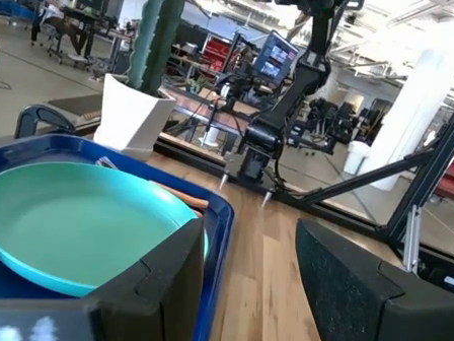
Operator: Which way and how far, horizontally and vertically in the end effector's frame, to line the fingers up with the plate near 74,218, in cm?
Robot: left 20; down 13
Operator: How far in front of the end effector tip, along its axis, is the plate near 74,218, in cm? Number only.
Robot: 27
